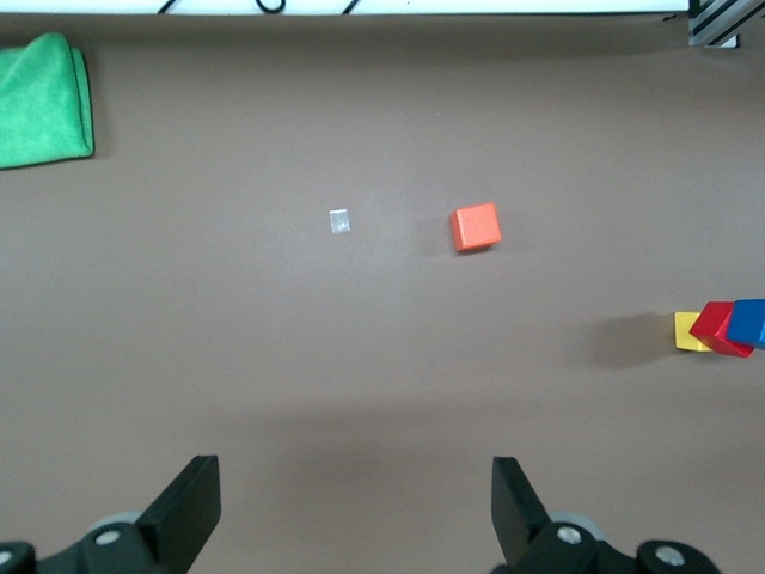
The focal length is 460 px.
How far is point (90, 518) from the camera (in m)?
0.60
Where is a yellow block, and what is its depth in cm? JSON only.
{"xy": [686, 341], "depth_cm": 61.2}
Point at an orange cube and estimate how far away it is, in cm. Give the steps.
Location: (476, 221)
Opposite edges: (453, 231), (498, 223)
Apparent size = √((498 - 453)² + (231 - 223)²) = 46 px
Actual size ≈ 5.6 cm
Distance from the camera = focal length × actual size / apparent size = 460 × 5.6 / 46 = 56.0 cm
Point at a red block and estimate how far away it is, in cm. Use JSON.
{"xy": [710, 328], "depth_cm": 55.4}
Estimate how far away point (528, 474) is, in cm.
62.5
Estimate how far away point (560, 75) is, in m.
0.63
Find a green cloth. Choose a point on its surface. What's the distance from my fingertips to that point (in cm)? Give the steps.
Where the fingertips would meet: pixel (357, 467), depth ≈ 16.4 cm
Green cloth: pixel (46, 122), depth ≈ 57.7 cm
Forward = object depth - fingertip depth = 57.7 - 16.4 = 41.3 cm
Right of the fingertips ≈ -41.7 cm
Down from the fingertips ≈ -27.6 cm
Straight-line distance = √(forward² + right² + down²) = √(41.3² + (-41.7)² + (-27.6)²) = 64.9 cm
